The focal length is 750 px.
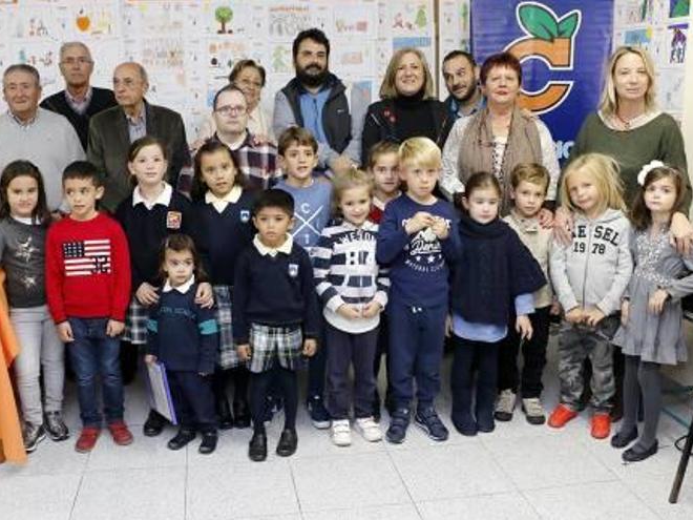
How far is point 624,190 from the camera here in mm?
2946

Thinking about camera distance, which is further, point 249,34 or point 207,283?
point 249,34

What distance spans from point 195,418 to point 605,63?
9.36ft

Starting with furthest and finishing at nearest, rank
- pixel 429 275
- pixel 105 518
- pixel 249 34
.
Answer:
pixel 249 34 → pixel 429 275 → pixel 105 518

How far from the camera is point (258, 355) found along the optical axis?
2732mm

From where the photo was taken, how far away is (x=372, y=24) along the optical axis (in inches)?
163

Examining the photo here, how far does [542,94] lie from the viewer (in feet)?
13.5

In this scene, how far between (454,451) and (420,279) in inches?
26.1

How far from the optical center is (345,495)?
254cm

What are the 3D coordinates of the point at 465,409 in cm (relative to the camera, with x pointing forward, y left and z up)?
(306, -48, -60)

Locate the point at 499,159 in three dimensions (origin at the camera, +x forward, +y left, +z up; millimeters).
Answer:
(3083, -617, 408)

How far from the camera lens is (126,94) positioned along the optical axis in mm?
3202

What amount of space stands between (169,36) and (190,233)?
1.64 meters

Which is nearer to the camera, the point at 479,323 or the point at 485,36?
the point at 479,323

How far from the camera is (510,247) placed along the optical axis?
9.46 ft

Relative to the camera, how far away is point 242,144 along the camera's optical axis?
10.0 feet

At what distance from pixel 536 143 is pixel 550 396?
1133 millimetres

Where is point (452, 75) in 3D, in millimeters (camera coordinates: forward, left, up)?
(3509, -486, 854)

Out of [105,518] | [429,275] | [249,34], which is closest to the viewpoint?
[105,518]

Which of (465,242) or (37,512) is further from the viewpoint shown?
(465,242)

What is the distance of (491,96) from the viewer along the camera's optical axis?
308 cm

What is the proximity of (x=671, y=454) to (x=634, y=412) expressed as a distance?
0.19 metres

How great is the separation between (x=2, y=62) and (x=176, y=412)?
2225 mm
